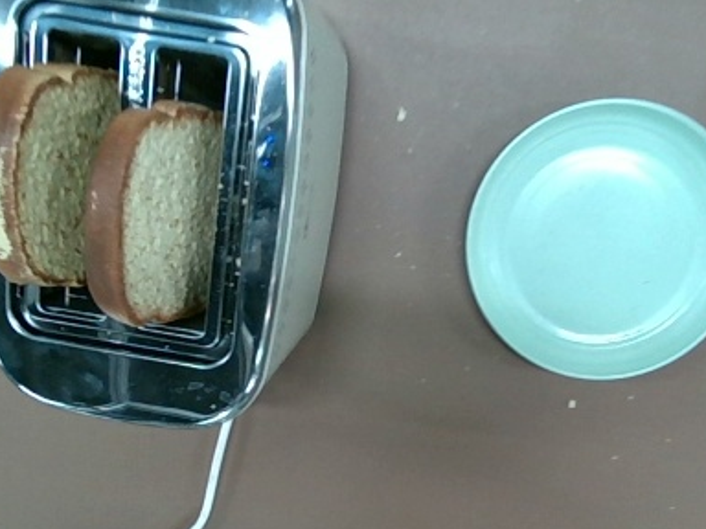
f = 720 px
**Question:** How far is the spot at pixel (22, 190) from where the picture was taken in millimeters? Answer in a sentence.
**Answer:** The spot at pixel (22, 190) appears at a camera distance of 329 millimetres.

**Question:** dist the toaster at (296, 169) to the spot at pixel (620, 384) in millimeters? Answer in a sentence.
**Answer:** The toaster at (296, 169) and the spot at pixel (620, 384) sit about 319 millimetres from each other.

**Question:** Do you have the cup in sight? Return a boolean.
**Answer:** false

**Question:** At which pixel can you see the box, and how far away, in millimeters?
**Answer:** I can't spot any box.

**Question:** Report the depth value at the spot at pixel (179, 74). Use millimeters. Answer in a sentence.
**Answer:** The range from the camera to the spot at pixel (179, 74) is 364 millimetres.

